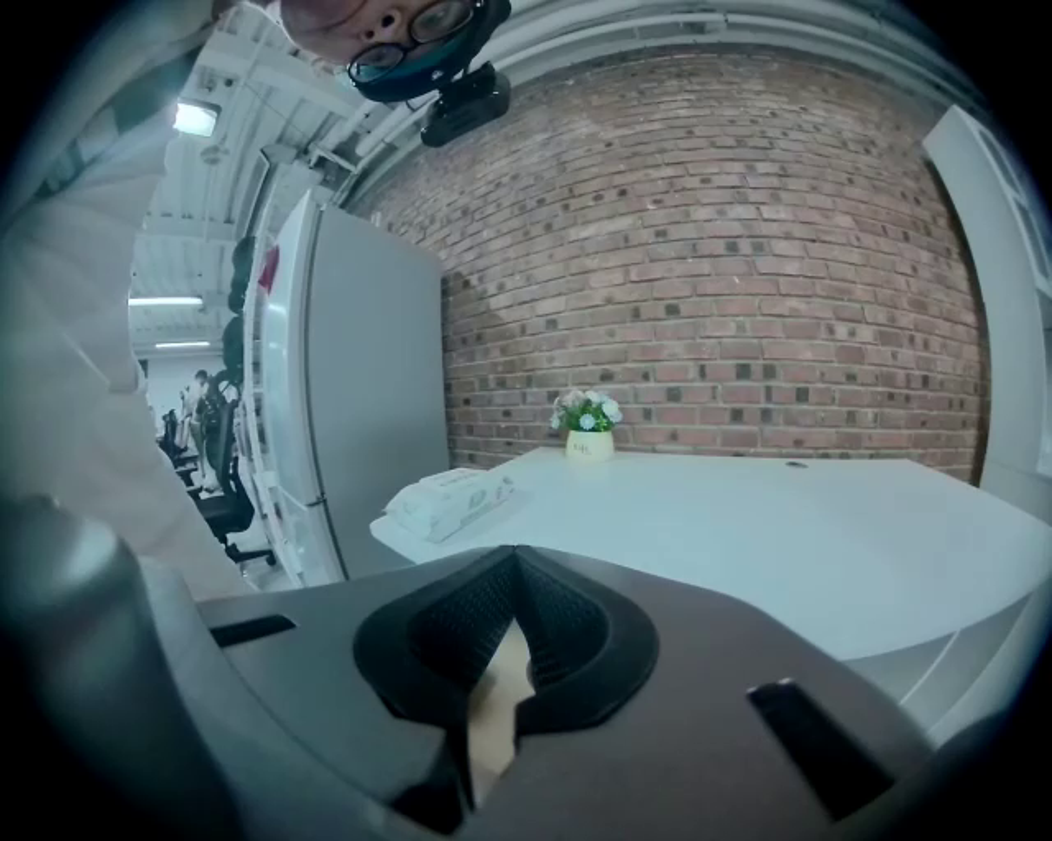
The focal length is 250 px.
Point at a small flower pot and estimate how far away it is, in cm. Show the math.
Pixel: (582, 445)
Opposite edges: (566, 446), (613, 448)
Apparent size = sqrt((613 - 566)**2 + (448 - 446)**2) = 47 px
Physical size ~ 12.0 cm
Depth = focal length * physical size / apparent size = 250 * 12.0 / 47 = 63.8 cm
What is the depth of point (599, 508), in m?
0.366
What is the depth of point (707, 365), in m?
0.558
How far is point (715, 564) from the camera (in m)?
0.202
